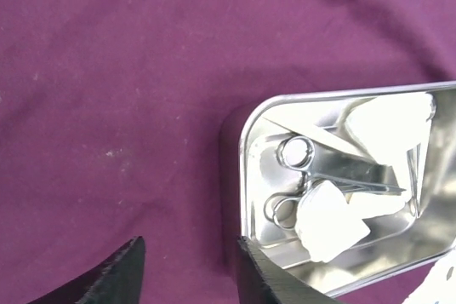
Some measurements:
Question: How far are the fingers' ends from the purple cloth near (85, 94), in millimetres? Just the number.
Answer: 109

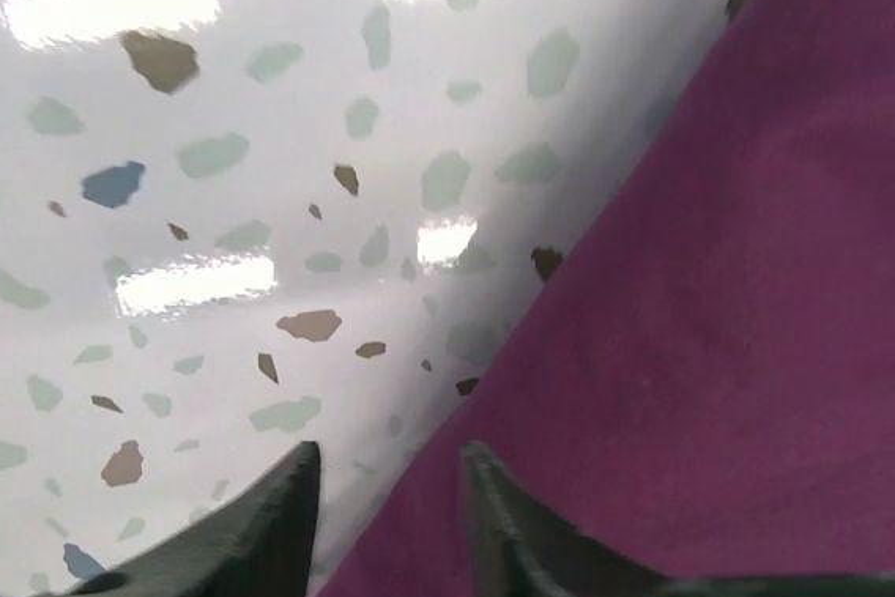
Question: How far are the fingers' ends from the purple cloth near (705, 391), in millimetres? Just the number.
Answer: 89

